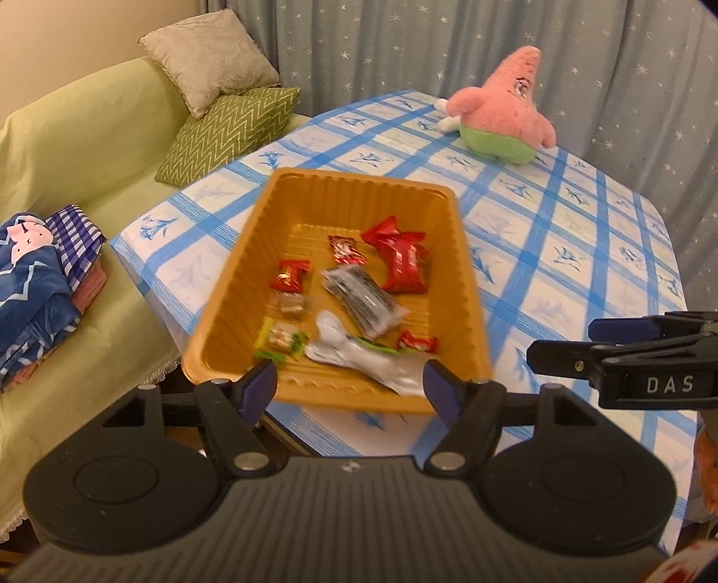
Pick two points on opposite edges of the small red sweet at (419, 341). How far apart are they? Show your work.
Actual span ≈ 3.6 cm
Endpoints: (397, 339), (437, 343)
Apparent span = √((437 − 397)² + (343 − 339)²) = 40 px
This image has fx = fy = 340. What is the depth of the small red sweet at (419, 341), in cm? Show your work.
Distance from the camera = focal length × actual span / apparent span = 340 × 3.6 / 40 = 30.6 cm
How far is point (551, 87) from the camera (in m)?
0.65
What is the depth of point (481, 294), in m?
0.35
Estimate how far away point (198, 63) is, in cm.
87.7
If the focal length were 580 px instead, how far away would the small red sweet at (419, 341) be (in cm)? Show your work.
Distance from the camera = focal length × actual span / apparent span = 580 × 3.6 / 40 = 52.2 cm
